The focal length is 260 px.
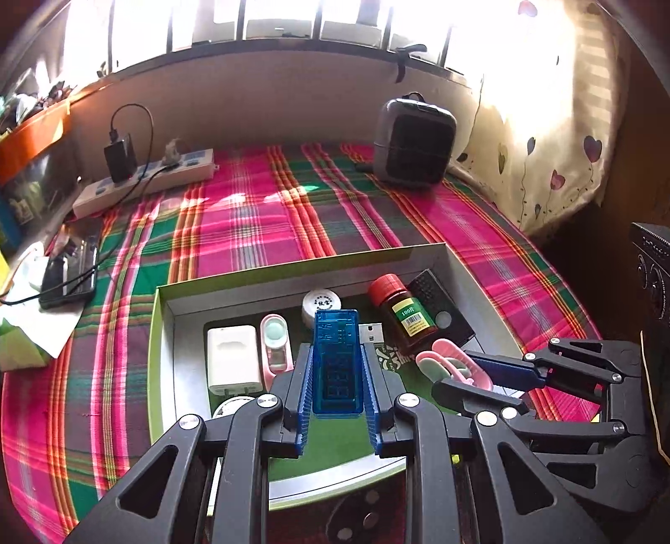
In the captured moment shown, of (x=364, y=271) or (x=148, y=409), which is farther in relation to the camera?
(x=364, y=271)

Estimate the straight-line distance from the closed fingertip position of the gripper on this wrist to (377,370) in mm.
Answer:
41

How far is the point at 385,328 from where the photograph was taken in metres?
0.193

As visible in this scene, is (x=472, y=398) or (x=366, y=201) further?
(x=366, y=201)

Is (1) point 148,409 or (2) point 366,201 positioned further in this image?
(2) point 366,201

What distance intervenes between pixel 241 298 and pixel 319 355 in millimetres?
94

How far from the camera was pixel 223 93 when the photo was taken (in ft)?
1.130

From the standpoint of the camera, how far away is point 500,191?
0.474 metres

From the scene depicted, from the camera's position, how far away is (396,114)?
28.3 centimetres

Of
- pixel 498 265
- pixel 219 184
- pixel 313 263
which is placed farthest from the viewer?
pixel 219 184

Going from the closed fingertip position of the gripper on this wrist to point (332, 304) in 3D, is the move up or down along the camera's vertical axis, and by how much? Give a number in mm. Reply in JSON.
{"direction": "up", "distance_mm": 21}

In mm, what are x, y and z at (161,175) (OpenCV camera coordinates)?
(-247, -157, 285)

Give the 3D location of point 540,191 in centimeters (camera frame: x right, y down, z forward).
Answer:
(46.8, -21.2, 41.7)

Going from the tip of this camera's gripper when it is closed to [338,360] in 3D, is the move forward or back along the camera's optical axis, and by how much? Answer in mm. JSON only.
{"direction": "back", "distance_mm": 18}

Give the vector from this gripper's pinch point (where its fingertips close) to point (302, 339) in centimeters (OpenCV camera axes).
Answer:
(-2.3, 0.4, 4.9)

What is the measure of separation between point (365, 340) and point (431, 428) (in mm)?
67

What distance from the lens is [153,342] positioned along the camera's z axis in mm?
127

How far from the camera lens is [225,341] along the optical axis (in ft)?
0.488

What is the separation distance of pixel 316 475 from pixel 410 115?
15.33 inches

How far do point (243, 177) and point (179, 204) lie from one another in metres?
0.103

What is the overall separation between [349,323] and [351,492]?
84 millimetres

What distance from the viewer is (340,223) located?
27.9cm

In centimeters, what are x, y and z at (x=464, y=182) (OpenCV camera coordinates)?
(25.9, -20.5, 44.0)

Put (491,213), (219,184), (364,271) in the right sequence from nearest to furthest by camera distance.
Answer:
1. (364,271)
2. (219,184)
3. (491,213)

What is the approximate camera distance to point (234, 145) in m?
0.423

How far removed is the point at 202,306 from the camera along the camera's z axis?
0.569 ft

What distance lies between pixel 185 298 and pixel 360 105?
47.8 centimetres
